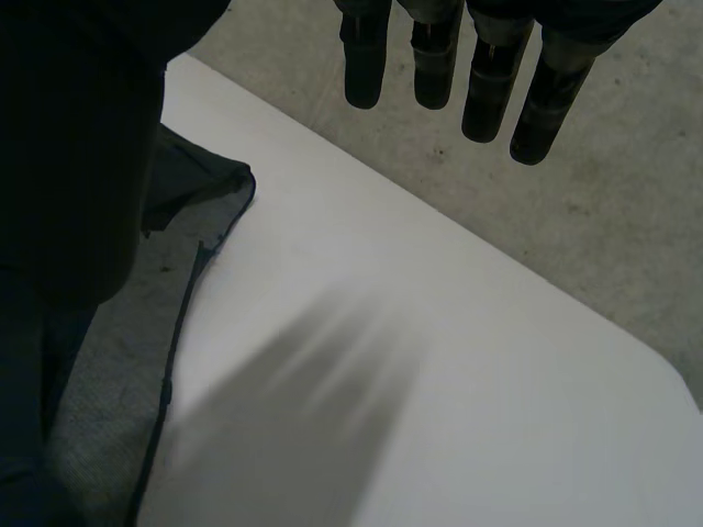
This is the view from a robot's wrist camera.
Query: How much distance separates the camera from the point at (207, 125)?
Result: 57.8 cm.
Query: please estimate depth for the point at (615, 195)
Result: 57.4 cm.
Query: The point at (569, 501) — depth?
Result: 28.4 cm.
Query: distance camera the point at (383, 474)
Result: 23.6 cm.
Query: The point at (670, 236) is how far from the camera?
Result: 56.4 cm.
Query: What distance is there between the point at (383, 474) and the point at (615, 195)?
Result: 52.0 cm.
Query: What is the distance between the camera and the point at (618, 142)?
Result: 55.4 cm.
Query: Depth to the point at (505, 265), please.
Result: 60.3 cm.
